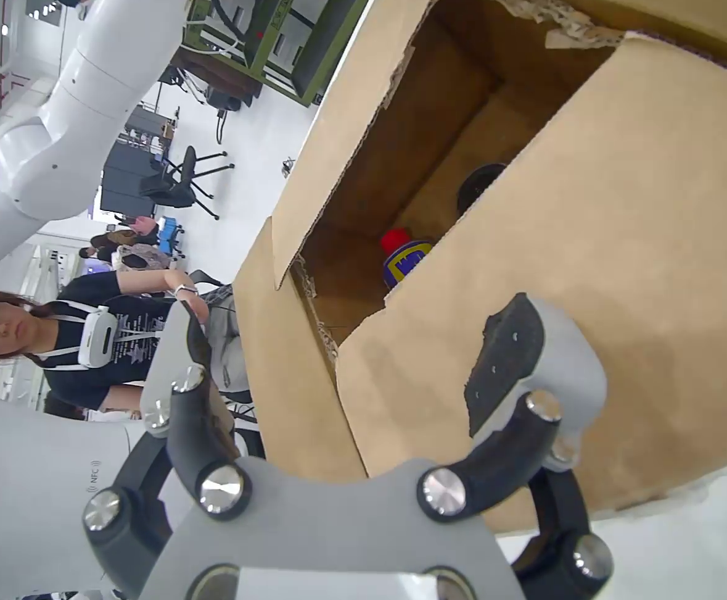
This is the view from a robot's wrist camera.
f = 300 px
what depth is the red cap at 394,239 at
No need to be exact. Reply in plain English.
I'd say 33 cm.
what depth is the point at 672,318 at
No need to be exact. Reply in plain English.
I'd say 8 cm.
what depth is the point at 259,204 at
No need to be exact. Reply in plain English.
I'd say 221 cm.
what depth is the point at 47,263 at
No need to be exact. Reply in plain English.
I'd say 402 cm.
what depth is the point at 449,299 at
No need to be exact. Reply in plain English.
I'd say 14 cm.
